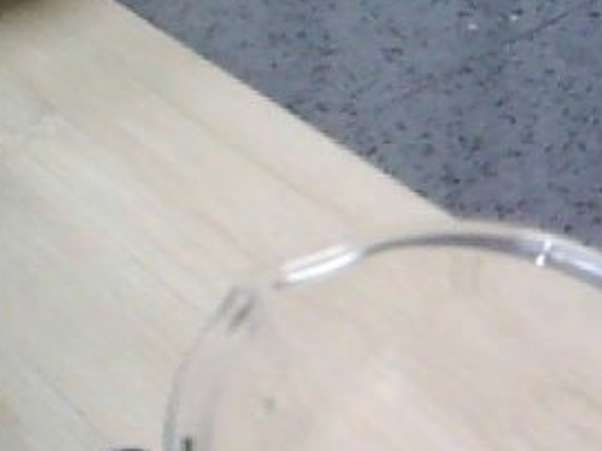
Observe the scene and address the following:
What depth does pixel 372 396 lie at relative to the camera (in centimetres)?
17.0

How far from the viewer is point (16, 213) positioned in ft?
0.703

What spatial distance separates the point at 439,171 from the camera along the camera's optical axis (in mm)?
249

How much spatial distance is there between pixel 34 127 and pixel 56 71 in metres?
0.021

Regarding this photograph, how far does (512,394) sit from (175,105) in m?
0.107

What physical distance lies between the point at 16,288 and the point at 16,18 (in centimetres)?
9.6

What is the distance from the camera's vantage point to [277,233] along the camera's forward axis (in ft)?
0.676

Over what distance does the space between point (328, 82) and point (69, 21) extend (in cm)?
6.3

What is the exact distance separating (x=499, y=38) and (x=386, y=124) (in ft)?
0.179

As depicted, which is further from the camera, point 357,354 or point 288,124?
point 288,124

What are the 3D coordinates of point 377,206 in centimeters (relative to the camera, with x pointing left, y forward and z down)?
(-1.5, 21.0, -0.4)

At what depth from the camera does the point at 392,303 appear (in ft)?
0.488

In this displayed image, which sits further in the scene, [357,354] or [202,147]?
[202,147]

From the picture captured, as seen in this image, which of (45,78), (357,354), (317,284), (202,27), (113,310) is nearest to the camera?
(317,284)

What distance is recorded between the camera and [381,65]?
0.948ft

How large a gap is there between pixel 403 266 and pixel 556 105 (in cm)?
14.3

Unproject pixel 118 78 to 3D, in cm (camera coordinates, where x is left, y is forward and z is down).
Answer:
(4.0, 25.0, -3.3)

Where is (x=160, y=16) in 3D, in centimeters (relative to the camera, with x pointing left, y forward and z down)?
(3.8, 31.3, -5.8)

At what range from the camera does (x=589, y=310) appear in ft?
0.501

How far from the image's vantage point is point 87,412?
0.174 m

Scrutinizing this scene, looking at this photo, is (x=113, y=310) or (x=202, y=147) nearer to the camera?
(x=113, y=310)

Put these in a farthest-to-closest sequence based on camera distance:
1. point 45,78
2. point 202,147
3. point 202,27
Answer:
point 202,27
point 45,78
point 202,147

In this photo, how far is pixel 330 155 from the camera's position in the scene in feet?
0.735
